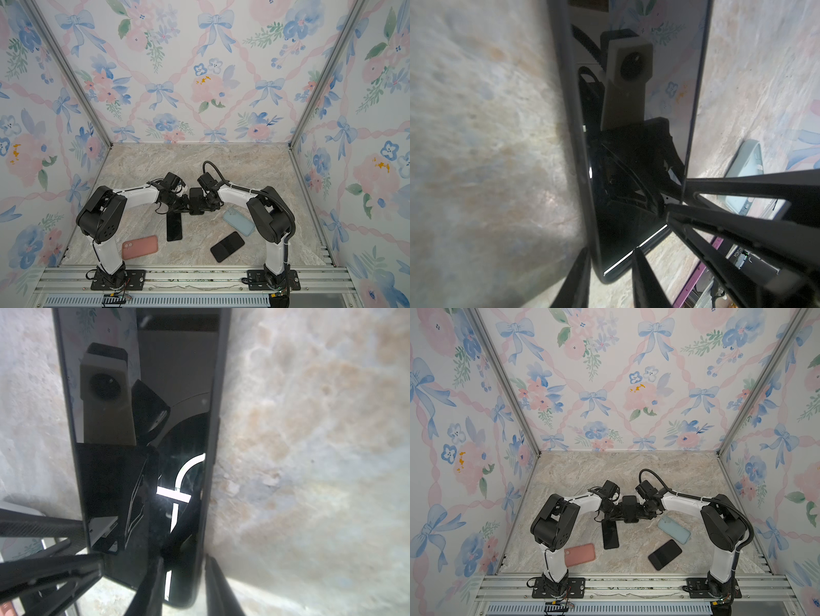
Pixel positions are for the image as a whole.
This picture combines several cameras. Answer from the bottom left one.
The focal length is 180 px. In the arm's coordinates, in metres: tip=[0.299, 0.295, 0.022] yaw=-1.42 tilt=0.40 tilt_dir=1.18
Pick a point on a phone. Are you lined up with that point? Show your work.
Phone: pixel (137, 445)
Going straight down, the gripper lands at: (184, 564)
Offset right in the image ~ -0.023 m
Offset up in the image ~ 0.060 m
Image right, in the arm's axes = (cos(yaw), sin(yaw)) = (cos(-1.42), sin(-1.42)) = (0.150, -0.989)
Image up, in the arm's axes = (-sin(yaw), cos(yaw)) = (0.989, 0.150)
Move = offset right * image right + offset up * image up = -0.023 * (0.150, -0.989) + 0.060 * (0.989, 0.150) = (0.056, 0.032) m
New position = tip + move = (0.299, 0.295) + (0.056, 0.032) = (0.355, 0.327) m
Distance to move = sqrt(0.056**2 + 0.032**2) = 0.064 m
Lined up (within 0.02 m)? 0.064 >= 0.02, so no
